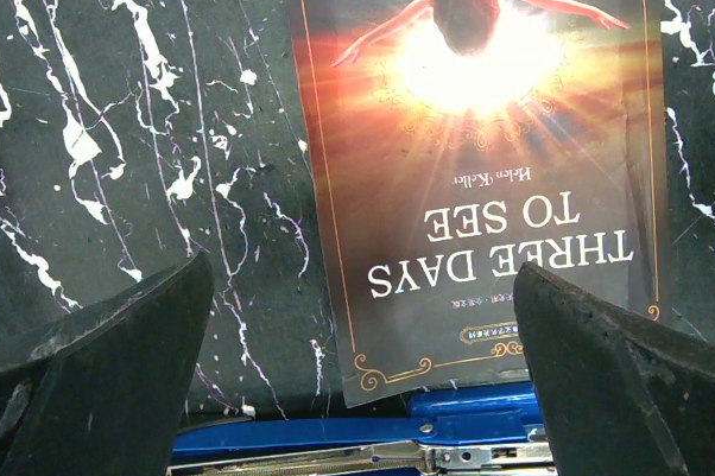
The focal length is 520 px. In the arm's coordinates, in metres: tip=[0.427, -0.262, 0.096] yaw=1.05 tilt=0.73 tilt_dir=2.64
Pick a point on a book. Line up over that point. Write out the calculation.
Book: at (475, 18)
Where the gripper would land: (363, 227)
Offset right in the image ≈ 0.043 m
Offset up in the image ≈ 0.082 m
Image right, in the arm's axes = (cos(yaw), sin(yaw)) = (cos(1.05), sin(1.05)) = (0.498, 0.867)
Image up, in the arm's axes = (-sin(yaw), cos(yaw)) = (-0.867, 0.498)
Move = offset right × image right + offset up × image up = 0.043 × (0.498, 0.867) + 0.082 × (-0.867, 0.498) = (-0.050, 0.078) m
New position = tip + move = (0.427, -0.262) + (-0.050, 0.078) = (0.377, -0.184) m
Length of the move = √((-0.050)² + 0.078²) = 0.093 m
Lined up to begin with (within 0.02 m)? 0.093 ≥ 0.02, so no
